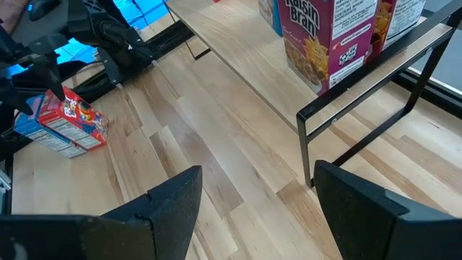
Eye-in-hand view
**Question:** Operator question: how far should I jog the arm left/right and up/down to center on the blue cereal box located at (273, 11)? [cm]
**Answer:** 3.5 centimetres right, then 9.2 centimetres up

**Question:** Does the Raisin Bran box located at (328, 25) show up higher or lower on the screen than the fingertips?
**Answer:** higher

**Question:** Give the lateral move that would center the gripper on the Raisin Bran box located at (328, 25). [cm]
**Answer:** 5.3 centimetres right

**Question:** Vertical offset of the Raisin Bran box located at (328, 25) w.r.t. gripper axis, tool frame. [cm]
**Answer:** 6.7 centimetres up

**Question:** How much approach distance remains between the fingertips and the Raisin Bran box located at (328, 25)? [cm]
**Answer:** 8.0 centimetres

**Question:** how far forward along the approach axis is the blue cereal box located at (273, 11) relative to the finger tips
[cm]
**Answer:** 22.4 centimetres

